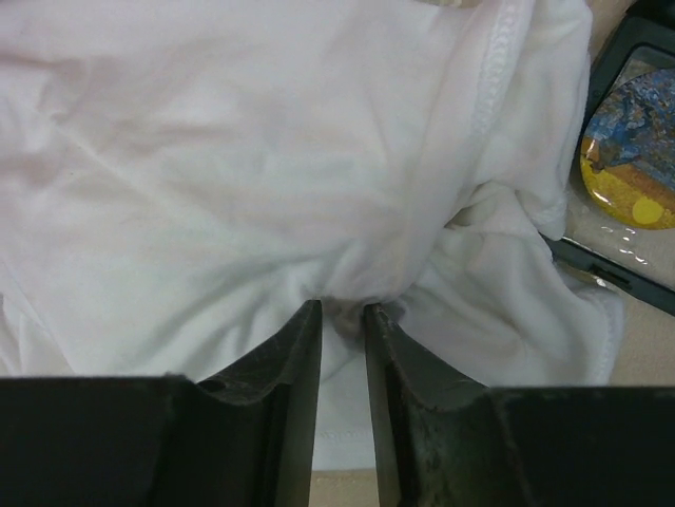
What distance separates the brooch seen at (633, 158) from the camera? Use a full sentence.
The brooch seen at (633, 158) is at a depth of 11.4 cm.

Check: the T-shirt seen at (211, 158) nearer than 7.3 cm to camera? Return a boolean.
False

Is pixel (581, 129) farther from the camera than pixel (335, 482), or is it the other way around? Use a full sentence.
Looking at pixel (581, 129) and pixel (335, 482), the one further back is pixel (335, 482).

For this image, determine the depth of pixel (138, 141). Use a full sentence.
From where the picture was taken, pixel (138, 141) is about 13.7 cm away.

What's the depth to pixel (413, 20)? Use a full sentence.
The range from the camera to pixel (413, 20) is 12.6 cm.

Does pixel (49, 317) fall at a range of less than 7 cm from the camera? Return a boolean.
False

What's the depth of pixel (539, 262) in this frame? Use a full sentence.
Relative to the camera, pixel (539, 262) sits at a depth of 12.2 cm.

